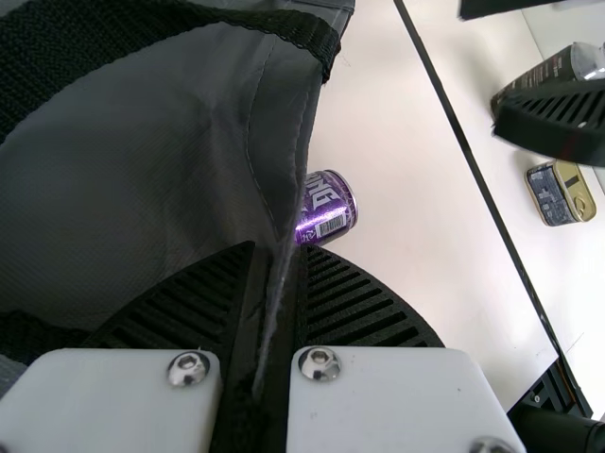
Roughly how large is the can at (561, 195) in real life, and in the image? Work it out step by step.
Real size ≈ 8.9 cm
Endpoints: (547, 163), (573, 222)
Size in the image = sqrt((573 - 547)^2 + (222 - 163)^2) = 64 px
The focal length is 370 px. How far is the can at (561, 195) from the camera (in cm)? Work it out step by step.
Depth = focal length * real size / size in the image = 370 * 8.9 / 64 = 51.5 cm
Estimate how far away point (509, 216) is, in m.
0.51
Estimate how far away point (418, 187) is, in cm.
43.7
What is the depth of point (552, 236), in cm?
54.8
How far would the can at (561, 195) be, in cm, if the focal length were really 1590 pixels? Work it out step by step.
Depth = focal length * real size / size in the image = 1590 * 8.9 / 64 = 221.1 cm
